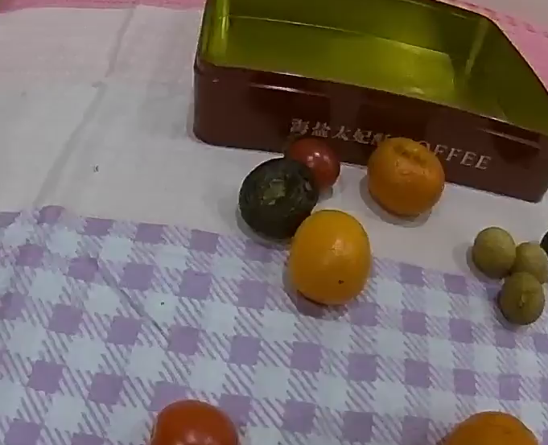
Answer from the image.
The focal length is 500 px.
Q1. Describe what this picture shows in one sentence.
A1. Several small round fruits, including orange, red, dark green and brownish ones, lie on a table covered with pale and checked cloth in front of an open metal tin.

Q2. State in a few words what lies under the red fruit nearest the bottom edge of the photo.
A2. A checked cloth

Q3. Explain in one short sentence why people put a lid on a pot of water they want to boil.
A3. A lid traps heat, so the water boils faster.

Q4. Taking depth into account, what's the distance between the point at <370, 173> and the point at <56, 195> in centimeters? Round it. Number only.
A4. 16

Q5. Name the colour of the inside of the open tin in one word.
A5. Green

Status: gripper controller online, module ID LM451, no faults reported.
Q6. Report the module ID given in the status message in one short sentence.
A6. The module ID is LM451.

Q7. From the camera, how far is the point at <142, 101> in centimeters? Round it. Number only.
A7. 29

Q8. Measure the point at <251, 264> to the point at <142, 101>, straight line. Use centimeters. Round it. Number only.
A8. 14

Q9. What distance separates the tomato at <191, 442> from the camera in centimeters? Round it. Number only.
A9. 15

